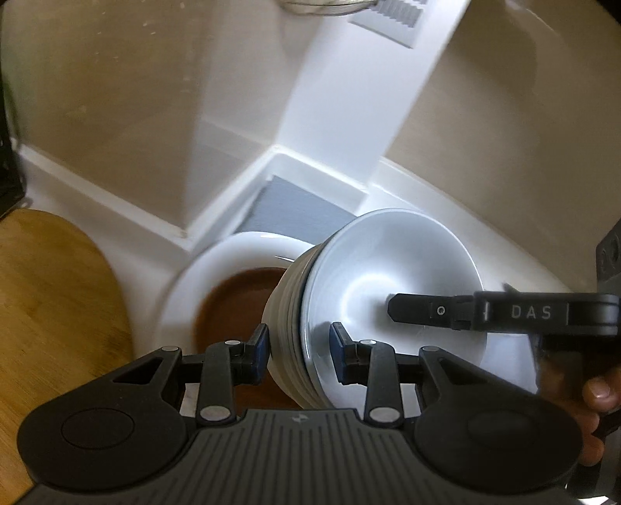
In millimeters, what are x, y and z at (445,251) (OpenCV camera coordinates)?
(86, -6, 158)

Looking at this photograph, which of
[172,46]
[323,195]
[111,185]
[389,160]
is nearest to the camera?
[172,46]

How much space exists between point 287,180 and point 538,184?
1.614 ft

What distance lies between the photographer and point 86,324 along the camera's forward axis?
184mm

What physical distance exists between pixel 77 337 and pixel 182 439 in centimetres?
19.9

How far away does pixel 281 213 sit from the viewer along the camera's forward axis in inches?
13.57

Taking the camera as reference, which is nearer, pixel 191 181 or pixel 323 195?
pixel 191 181

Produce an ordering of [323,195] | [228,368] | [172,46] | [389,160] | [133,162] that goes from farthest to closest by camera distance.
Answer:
[389,160], [323,195], [133,162], [172,46], [228,368]

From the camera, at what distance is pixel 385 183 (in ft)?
1.696

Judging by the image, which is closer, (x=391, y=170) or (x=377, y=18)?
(x=377, y=18)

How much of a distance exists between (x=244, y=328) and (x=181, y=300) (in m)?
0.056

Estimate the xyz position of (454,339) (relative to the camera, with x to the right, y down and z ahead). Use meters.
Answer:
(0.095, 0.048, 0.158)

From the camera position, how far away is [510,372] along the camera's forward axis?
1.053 ft

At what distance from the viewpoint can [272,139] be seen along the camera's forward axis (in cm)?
37.0

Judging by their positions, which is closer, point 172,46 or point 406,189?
point 172,46

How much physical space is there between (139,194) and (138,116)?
0.076 metres

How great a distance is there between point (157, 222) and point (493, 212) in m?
0.585

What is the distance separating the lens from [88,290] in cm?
20.2

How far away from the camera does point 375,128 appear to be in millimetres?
342

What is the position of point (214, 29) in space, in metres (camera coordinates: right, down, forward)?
(-0.050, -0.135, 0.124)

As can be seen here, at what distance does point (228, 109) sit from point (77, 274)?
0.641 ft

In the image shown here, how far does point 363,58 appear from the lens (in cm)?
28.0

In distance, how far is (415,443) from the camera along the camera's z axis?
0.048m
